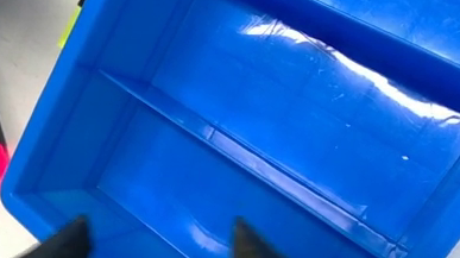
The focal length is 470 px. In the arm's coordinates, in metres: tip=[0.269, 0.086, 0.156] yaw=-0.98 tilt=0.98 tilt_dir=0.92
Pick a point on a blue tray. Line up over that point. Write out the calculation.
Blue tray: pixel (317, 63)
Spot straight below the gripper: (270, 206)
Error right in the picture ≈ 0.028 m
Error up in the picture ≈ 0.083 m
Picture right, in the arm's axes = (cos(yaw), sin(yaw)) = (cos(-0.98), sin(-0.98)) = (0.557, -0.830)
Picture up, in the arm's axes = (-sin(yaw), cos(yaw)) = (0.830, 0.557)
Move = error right * picture right + error up * picture up = 0.028 * (0.557, -0.830) + 0.083 * (0.830, 0.557) = (0.084, 0.023) m
Goal = tip + move = (0.269, 0.086) + (0.084, 0.023) = (0.353, 0.109) m
Length of the move = sqrt(0.084^2 + 0.023^2) = 0.087 m
Lined up before moving (within 0.02 m)? 0.087 >= 0.02, so no
